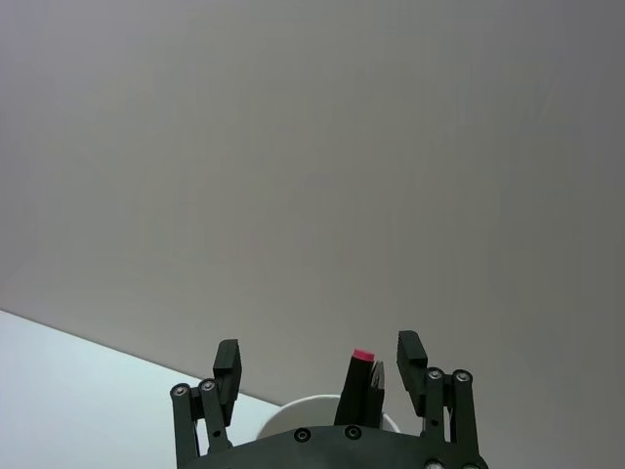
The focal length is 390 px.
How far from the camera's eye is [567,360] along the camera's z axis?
10.35 inches

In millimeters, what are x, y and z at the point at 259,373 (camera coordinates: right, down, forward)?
(-56, 151, 419)

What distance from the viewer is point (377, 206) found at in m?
0.301

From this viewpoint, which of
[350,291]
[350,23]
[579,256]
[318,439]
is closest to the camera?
[318,439]

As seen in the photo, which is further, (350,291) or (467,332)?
(350,291)

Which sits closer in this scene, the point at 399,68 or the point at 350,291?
the point at 399,68

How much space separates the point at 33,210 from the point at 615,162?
66.0cm

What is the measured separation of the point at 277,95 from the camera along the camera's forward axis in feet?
1.039

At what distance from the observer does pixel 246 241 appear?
0.376 m

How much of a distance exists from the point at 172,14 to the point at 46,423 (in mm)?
438

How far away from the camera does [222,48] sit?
12.98 inches

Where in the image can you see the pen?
(360, 384)

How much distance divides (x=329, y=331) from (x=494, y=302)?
146 mm

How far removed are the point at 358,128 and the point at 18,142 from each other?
19.29 inches

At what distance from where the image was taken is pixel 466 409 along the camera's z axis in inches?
5.05

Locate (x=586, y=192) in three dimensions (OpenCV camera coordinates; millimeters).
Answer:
(169, -26, 233)

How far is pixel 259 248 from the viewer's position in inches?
14.58

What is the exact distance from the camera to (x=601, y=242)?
0.774 feet
